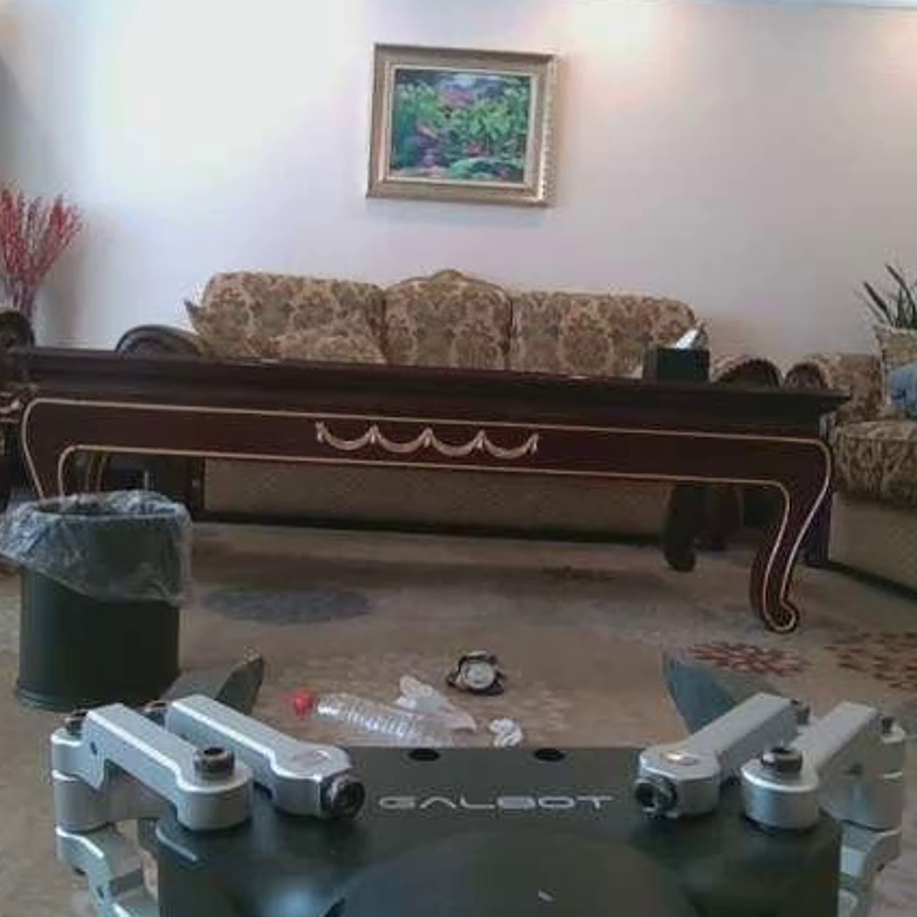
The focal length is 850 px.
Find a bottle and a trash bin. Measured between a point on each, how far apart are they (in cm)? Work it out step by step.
Bottle: pixel (394, 723), depth ≈ 110.2 cm
Trash bin: pixel (100, 559), depth ≈ 110.5 cm
Gap across the image ≈ 43.9 cm
Depth gap = 110.5 - 110.2 = 0.3 cm
Straight-line distance = sqrt(gap across the image^2 + depth gap^2) = sqrt(43.9^2 + 0.3^2) = 43.9 cm
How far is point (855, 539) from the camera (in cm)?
238.0
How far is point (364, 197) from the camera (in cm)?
371.9
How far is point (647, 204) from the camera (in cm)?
371.3
